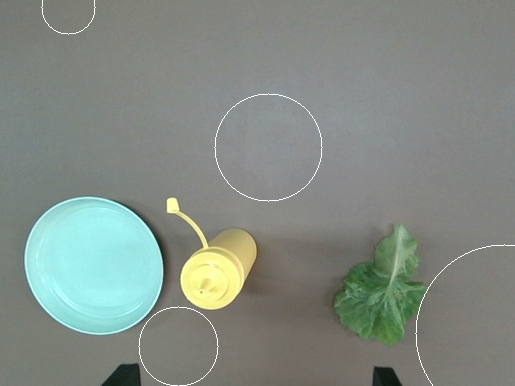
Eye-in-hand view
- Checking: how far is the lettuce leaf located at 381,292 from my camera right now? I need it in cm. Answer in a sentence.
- The lettuce leaf located at 381,292 appears at a camera distance of 54.5 centimetres.
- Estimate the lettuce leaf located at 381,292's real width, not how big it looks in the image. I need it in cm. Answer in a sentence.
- The lettuce leaf located at 381,292 is approximately 10.7 centimetres in width.
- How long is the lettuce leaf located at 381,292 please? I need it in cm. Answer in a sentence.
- The physical length of the lettuce leaf located at 381,292 comes to roughly 16.0 centimetres.
